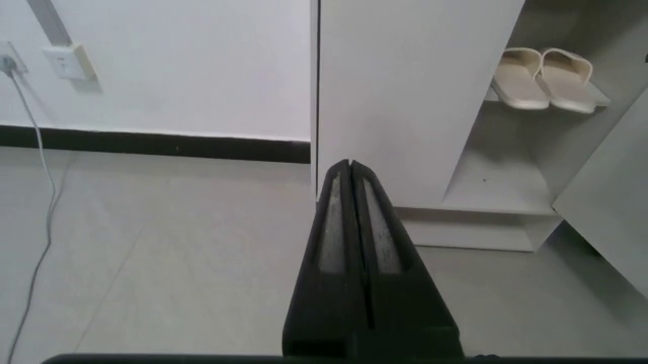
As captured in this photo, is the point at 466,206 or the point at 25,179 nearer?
the point at 466,206

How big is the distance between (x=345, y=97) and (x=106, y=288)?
0.62m

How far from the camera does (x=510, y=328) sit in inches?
25.02

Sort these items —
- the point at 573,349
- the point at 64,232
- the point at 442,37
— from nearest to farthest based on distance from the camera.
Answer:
1. the point at 442,37
2. the point at 573,349
3. the point at 64,232

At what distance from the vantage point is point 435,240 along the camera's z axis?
762 millimetres

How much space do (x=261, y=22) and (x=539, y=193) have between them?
2.188 ft

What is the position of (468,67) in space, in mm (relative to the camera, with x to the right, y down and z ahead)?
(203, -162, 446)

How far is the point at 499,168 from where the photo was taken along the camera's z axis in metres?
0.70

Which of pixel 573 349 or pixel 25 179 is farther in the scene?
pixel 25 179

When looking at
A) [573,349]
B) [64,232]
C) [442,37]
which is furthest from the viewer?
[64,232]

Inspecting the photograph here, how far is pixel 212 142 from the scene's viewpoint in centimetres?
87.7

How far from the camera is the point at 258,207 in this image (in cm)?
81.7

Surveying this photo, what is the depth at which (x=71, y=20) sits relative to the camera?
2.288ft

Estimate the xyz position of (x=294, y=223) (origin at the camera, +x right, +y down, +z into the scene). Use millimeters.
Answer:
(-64, 93, 790)

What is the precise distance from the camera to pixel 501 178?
682 millimetres

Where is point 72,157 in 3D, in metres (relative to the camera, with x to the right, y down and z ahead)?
(-0.692, -0.077, 0.909)

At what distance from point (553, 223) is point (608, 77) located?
304 millimetres

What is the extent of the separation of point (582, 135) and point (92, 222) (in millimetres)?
1047

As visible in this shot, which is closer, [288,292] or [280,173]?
[288,292]

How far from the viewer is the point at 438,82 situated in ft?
1.53

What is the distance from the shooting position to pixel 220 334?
62.1 cm

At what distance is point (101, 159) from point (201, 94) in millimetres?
369

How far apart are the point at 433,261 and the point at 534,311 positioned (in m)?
0.22
